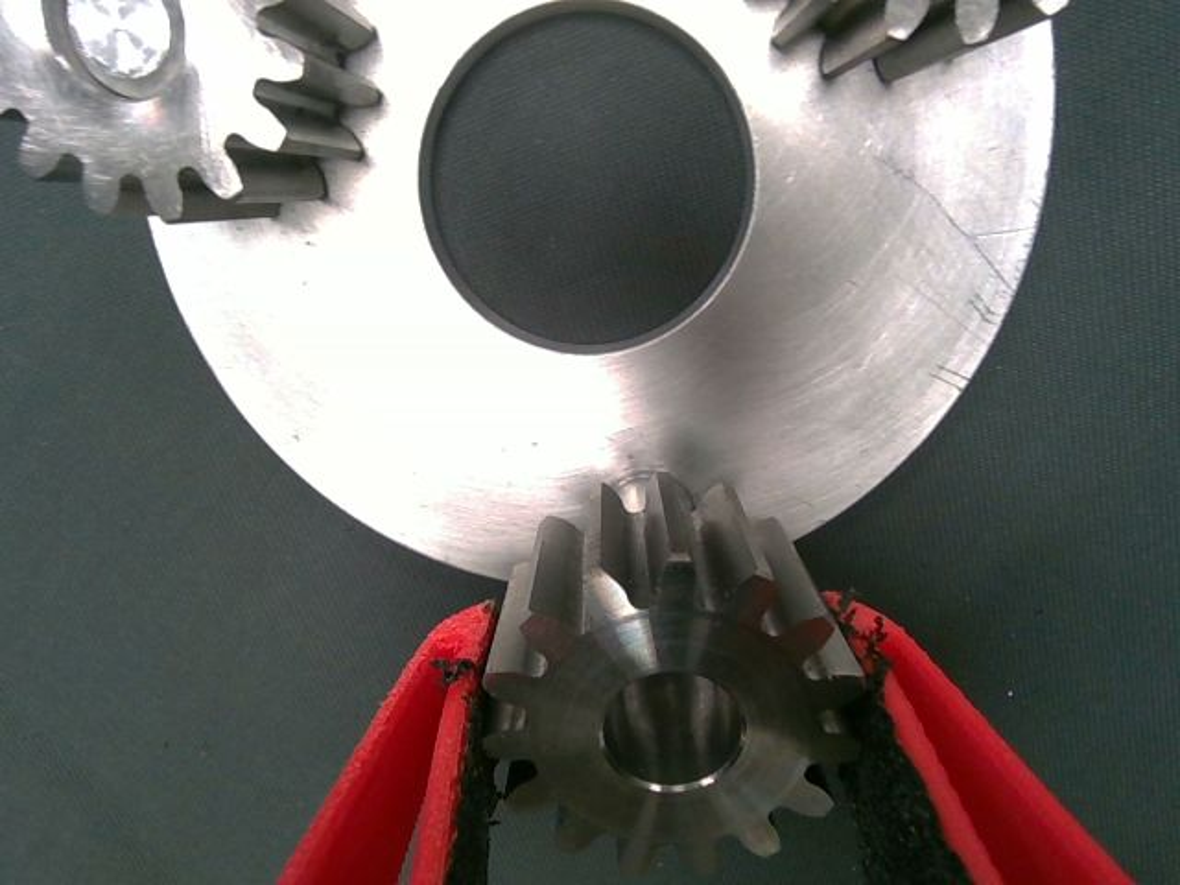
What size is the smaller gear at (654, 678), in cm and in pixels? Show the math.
Real size ≈ 4.6 cm
Endpoints: (568, 523), (751, 851)
Apparent size = sqrt((751 - 568)^2 + (851 - 523)^2) = 376 px
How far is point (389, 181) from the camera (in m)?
0.106
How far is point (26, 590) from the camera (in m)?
0.138
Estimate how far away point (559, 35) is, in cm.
10.4
